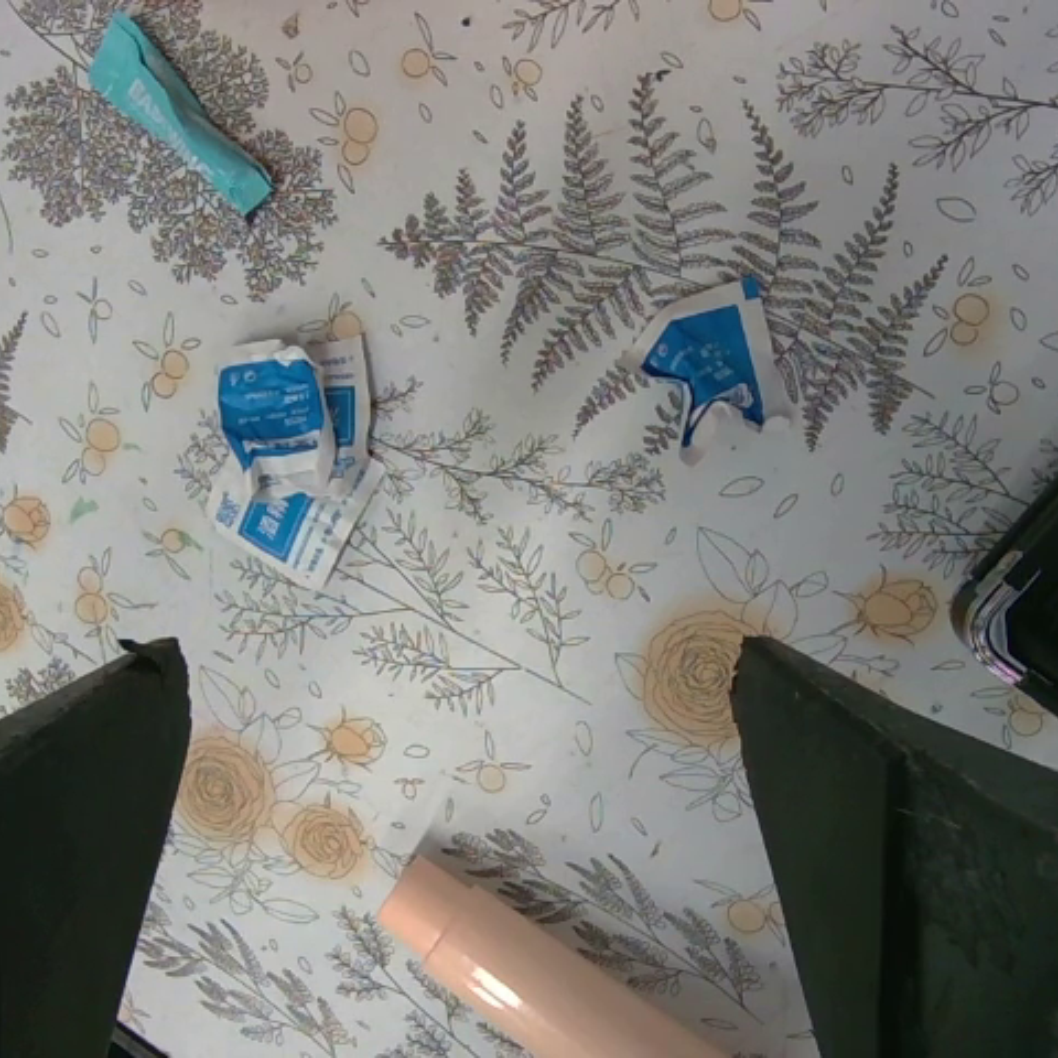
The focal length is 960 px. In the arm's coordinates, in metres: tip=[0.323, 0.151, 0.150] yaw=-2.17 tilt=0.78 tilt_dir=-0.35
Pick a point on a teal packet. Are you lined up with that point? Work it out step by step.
Teal packet: pixel (179, 106)
Going straight down, the gripper lands at: (581, 539)
Offset right in the picture ≈ -0.122 m
Offset up in the picture ≈ 0.131 m
Picture right, in the arm's axes = (cos(yaw), sin(yaw)) = (cos(-2.17), sin(-2.17)) = (-0.564, -0.826)
Picture up, in the arm's axes = (-sin(yaw), cos(yaw)) = (0.826, -0.564)
Move = offset right × picture right + offset up × picture up = -0.122 × (-0.564, -0.826) + 0.131 × (0.826, -0.564) = (0.177, 0.027) m
Goal = tip + move = (0.323, 0.151) + (0.177, 0.027) = (0.500, 0.178) m
Distance to move = √(0.177² + 0.027²) = 0.179 m
Lined up (within 0.02 m)? 0.179 ≥ 0.02, so no
